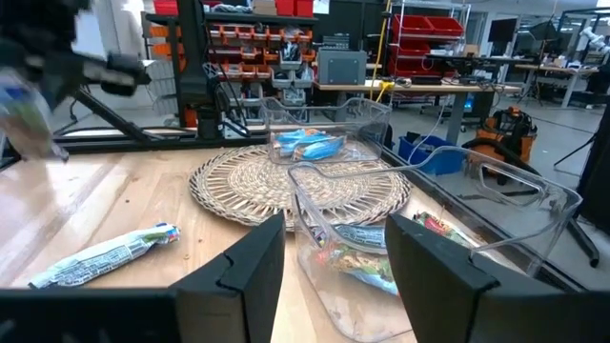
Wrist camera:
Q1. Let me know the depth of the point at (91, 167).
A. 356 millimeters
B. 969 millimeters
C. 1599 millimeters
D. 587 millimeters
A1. D. 587 millimeters

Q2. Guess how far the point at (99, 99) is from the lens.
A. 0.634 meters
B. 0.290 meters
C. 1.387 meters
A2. A. 0.634 meters

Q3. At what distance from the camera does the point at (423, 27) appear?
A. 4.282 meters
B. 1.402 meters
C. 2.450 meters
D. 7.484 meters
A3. A. 4.282 meters

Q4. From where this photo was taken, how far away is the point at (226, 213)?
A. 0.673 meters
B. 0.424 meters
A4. B. 0.424 meters

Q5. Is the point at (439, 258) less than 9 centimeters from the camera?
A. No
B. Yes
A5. B. Yes

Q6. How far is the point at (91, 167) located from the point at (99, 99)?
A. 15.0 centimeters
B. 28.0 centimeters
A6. A. 15.0 centimeters

